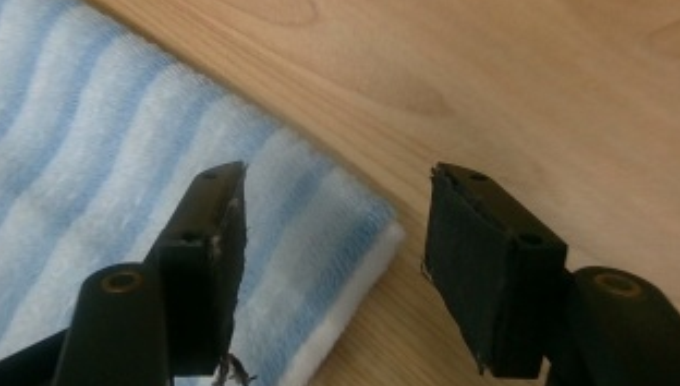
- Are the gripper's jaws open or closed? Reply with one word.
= Open
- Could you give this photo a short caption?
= Gripper above a striped towel
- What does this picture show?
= Two black gripper fingers are held over the corner of a blue and white striped cloth lying on a wooden surface.
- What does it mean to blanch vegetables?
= Boil briefly, then chill in ice water
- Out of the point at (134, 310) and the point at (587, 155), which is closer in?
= point at (134, 310)
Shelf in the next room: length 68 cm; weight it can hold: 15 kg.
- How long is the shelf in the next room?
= The shelf in the next room is 68 cm long.
